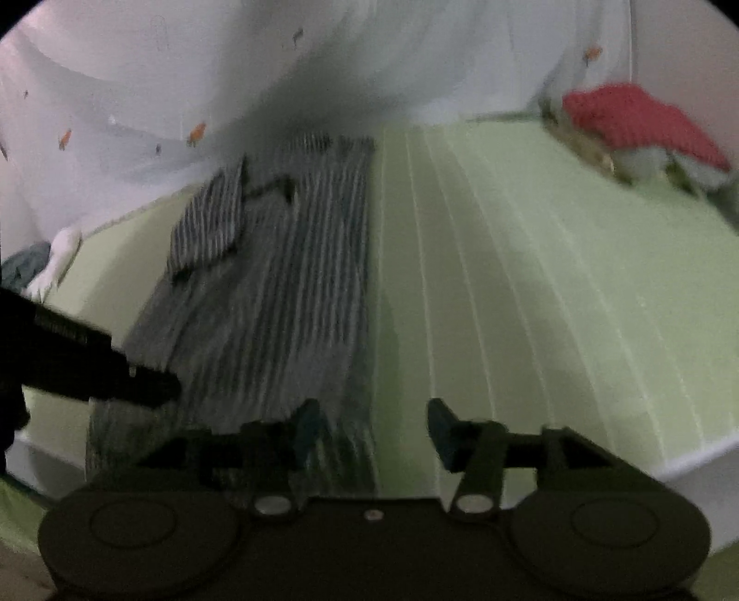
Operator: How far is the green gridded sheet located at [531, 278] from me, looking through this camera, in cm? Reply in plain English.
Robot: It's about 28.7 cm away.
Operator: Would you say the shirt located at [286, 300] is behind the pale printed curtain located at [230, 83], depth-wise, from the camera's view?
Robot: No.
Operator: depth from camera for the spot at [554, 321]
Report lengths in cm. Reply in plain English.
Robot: 25.0 cm from the camera.
